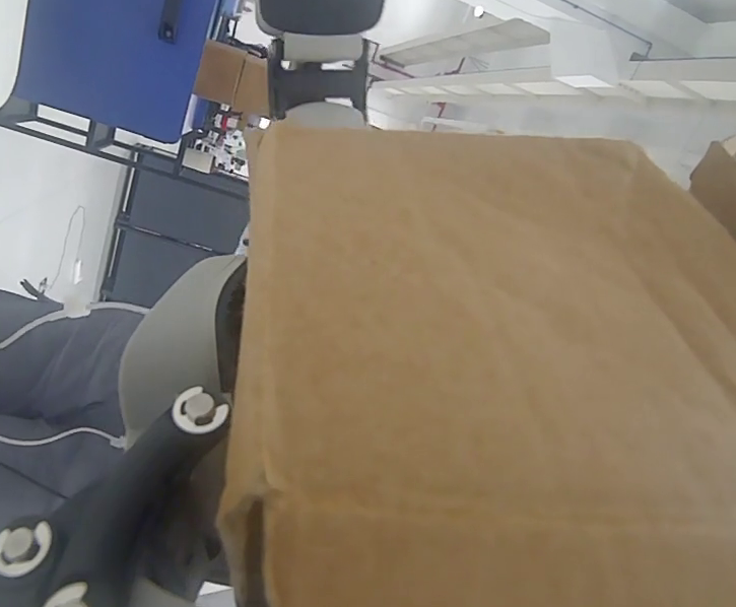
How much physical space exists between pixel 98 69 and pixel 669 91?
6844mm

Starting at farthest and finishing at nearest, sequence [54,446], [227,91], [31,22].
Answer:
[227,91] → [54,446] → [31,22]

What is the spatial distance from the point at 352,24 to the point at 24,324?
2.463 ft

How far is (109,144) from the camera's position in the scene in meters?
1.854

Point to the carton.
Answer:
(549, 428)

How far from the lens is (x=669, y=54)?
596.3 centimetres

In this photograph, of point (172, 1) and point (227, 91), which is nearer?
point (172, 1)

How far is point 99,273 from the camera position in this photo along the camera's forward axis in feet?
14.370

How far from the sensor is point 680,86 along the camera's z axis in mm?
5802

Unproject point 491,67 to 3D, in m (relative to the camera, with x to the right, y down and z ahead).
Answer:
(1.778, -3.422, 7.465)

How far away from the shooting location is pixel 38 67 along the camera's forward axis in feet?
1.918

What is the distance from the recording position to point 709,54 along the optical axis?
581.3 cm

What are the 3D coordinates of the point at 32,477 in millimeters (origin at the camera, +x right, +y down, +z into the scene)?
(-480, 256, 619)

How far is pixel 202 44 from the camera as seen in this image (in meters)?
0.645

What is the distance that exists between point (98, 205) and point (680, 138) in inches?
243.57

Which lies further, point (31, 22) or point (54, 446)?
point (54, 446)

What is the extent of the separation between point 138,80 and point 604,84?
259.40 inches

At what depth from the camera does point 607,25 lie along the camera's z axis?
19.292ft
